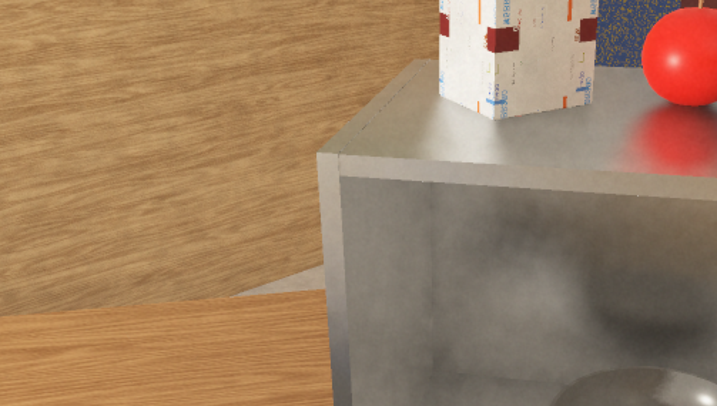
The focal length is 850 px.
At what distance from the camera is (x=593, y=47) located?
0.532 m

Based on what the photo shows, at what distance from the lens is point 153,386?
1335 millimetres

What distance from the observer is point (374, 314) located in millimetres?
566

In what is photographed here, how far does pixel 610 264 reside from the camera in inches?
27.45

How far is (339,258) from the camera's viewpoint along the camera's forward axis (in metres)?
0.493

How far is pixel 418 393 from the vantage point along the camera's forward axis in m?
0.728
